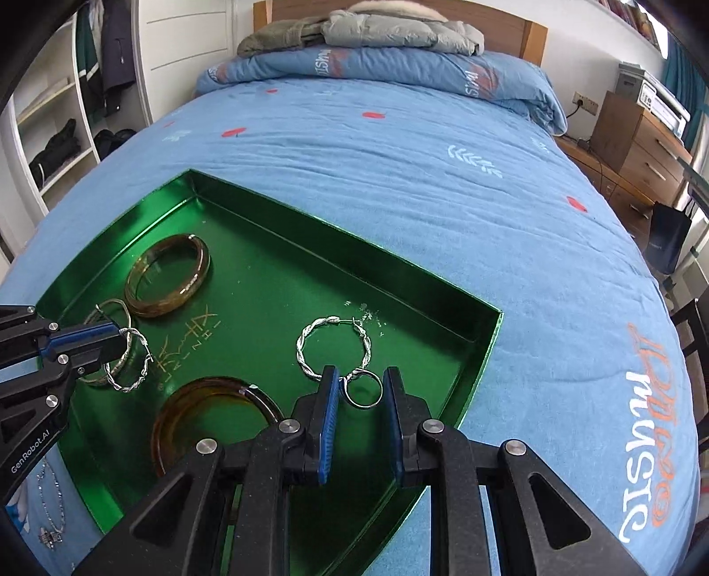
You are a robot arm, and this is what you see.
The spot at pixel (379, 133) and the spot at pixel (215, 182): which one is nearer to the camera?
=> The spot at pixel (215, 182), it seems.
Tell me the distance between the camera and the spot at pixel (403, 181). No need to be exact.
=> About 0.27 meters from the camera.
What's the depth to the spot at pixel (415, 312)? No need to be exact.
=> About 0.16 meters.
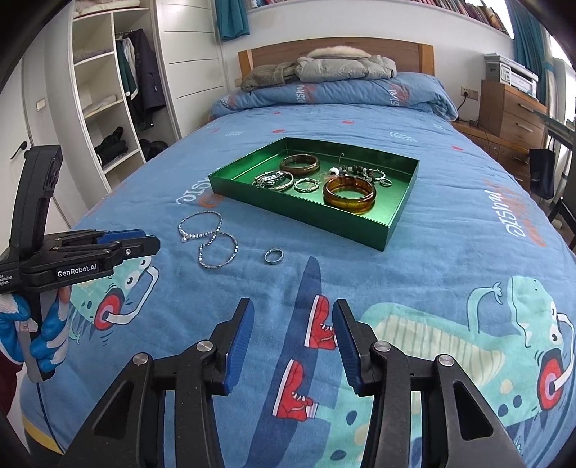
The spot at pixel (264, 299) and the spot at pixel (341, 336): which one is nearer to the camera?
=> The spot at pixel (341, 336), it seems.
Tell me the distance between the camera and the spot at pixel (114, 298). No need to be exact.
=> About 0.23 meters from the camera.
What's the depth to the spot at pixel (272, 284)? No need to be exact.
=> About 0.21 meters.
